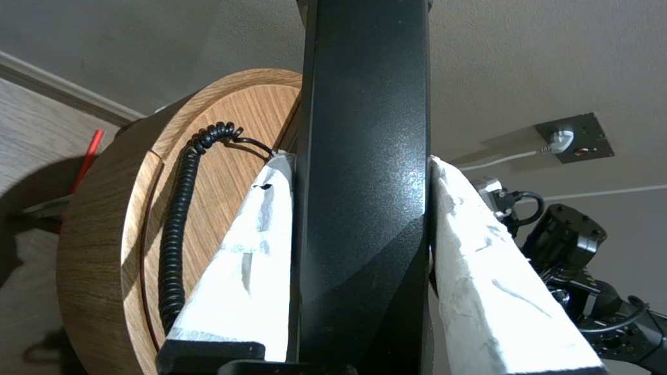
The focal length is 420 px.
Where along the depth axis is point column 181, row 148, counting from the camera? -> 0.358 m
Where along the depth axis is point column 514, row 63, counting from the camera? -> 0.562 m
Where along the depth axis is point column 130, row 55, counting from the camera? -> 0.626 m
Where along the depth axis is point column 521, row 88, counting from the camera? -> 0.616 m
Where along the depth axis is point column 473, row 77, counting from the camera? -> 0.603 m
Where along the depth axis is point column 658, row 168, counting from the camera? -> 0.801 m
